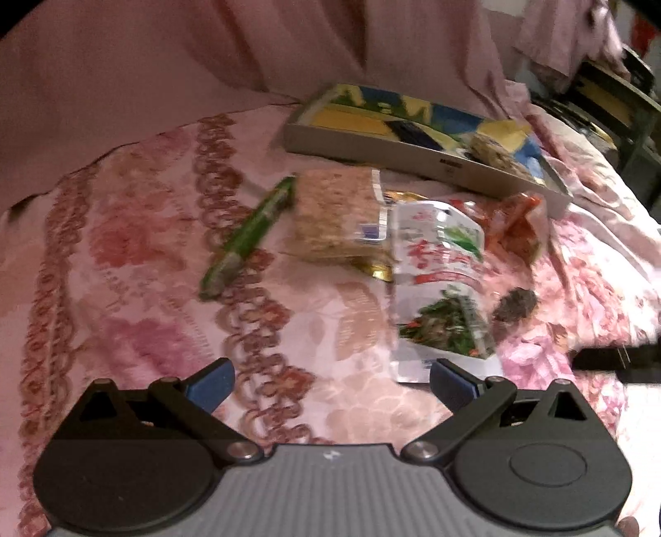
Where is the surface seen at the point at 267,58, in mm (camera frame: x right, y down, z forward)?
(-107, -370, 386)

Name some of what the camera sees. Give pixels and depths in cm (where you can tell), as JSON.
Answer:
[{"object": "shallow grey box", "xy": [412, 155], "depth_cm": 29.5}, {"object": "green stick packet", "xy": [248, 231], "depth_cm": 22.9}, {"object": "tan cracker pack", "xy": [336, 215], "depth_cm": 23.4}, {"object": "small dark clear-wrapped snack", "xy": [516, 308]}, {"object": "orange packet", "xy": [518, 223], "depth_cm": 26.5}, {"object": "pink fabric wall", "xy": [206, 62], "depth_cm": 37.7}]

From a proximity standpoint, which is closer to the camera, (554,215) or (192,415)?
(192,415)

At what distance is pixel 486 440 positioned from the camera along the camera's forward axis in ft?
0.192

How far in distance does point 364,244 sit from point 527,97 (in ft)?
2.046

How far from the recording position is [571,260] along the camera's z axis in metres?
0.291

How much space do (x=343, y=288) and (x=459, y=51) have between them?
0.592 meters

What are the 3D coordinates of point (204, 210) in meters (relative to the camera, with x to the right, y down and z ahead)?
(-0.114, -0.069, 0.249)

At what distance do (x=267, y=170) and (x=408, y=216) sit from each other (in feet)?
0.488

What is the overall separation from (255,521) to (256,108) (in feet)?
1.545

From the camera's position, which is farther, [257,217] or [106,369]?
[257,217]

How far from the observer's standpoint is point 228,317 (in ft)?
0.647

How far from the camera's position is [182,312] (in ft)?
0.627

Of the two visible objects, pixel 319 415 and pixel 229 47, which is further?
pixel 229 47

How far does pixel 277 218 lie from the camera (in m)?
0.256

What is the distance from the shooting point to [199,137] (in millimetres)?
313

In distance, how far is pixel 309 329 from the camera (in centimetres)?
20.3

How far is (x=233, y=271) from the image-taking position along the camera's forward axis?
0.215 metres
